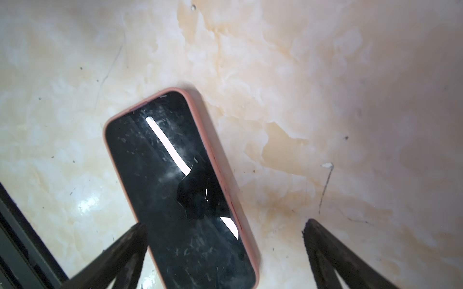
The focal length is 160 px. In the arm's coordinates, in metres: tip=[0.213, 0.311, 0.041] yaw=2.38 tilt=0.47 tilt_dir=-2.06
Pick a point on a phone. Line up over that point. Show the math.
Phone: at (180, 189)
Going straight down, the gripper lands at: (226, 212)
Gap right in the picture ≈ -0.034 m
Gap up in the picture ≈ 0.014 m
Picture right, in the arm's axes = (cos(yaw), sin(yaw)) = (cos(2.38), sin(2.38)) = (-0.724, 0.690)
Picture up, in the arm's axes = (-sin(yaw), cos(yaw)) = (-0.690, -0.724)
Move = gap right * picture right + gap up * picture up = -0.034 * (-0.724, 0.690) + 0.014 * (-0.690, -0.724) = (0.015, -0.034) m
New position = tip + move = (0.213, 0.311) + (0.015, -0.034) = (0.228, 0.277) m
Length of the move = sqrt(0.015^2 + (-0.034)^2) = 0.037 m
Lined up before the move (within 0.02 m)? 0.037 >= 0.02, so no
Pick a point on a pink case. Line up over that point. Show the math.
Pink case: at (223, 185)
Going straight down, the gripper lands at: (226, 212)
Gap right in the picture ≈ -0.002 m
Gap up in the picture ≈ 0.018 m
Picture right, in the arm's axes = (cos(yaw), sin(yaw)) = (cos(2.38), sin(2.38)) = (-0.724, 0.690)
Picture up, in the arm's axes = (-sin(yaw), cos(yaw)) = (-0.690, -0.724)
Move = gap right * picture right + gap up * picture up = -0.002 * (-0.724, 0.690) + 0.018 * (-0.690, -0.724) = (-0.011, -0.014) m
New position = tip + move = (0.213, 0.311) + (-0.011, -0.014) = (0.202, 0.297) m
Length of the move = sqrt((-0.011)^2 + (-0.014)^2) = 0.018 m
Lined up before the move (within 0.02 m)? 0.018 < 0.02, so yes
